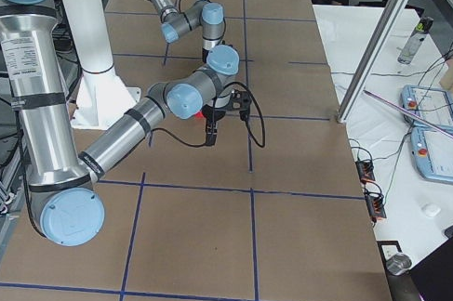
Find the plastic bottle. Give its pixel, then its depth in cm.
(423, 27), 170.7 cm
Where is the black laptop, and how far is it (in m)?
(451, 279), 0.855 m
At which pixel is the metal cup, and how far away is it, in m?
(398, 263), 1.093 m
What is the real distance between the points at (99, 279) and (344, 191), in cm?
90.2
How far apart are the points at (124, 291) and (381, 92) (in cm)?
158.4
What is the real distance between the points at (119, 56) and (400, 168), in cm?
139.8
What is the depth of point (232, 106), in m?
0.926
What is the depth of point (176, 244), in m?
1.118
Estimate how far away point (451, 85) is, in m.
1.704
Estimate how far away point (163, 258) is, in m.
1.086
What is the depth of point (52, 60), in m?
0.596
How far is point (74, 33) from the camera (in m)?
1.168
